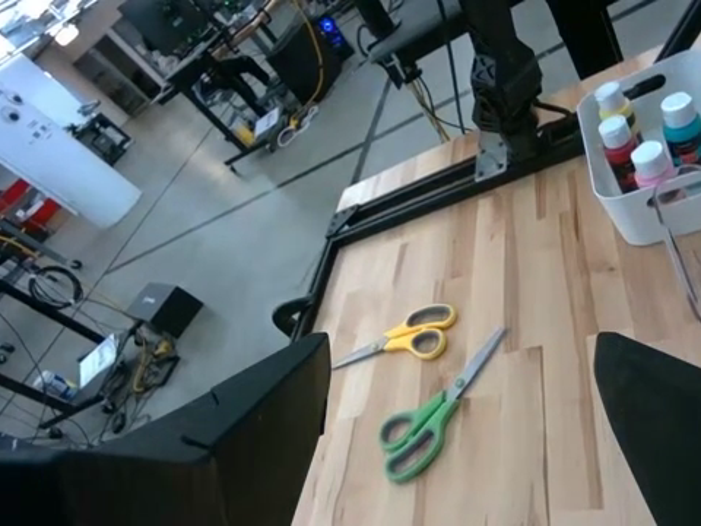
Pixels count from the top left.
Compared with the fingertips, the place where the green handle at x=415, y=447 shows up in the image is lower.
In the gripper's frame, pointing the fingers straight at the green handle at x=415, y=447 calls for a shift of 1.8 centimetres left and 27.9 centimetres down.
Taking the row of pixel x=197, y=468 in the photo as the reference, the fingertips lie above it.
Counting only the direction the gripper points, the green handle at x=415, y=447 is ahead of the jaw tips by 29.0 centimetres.
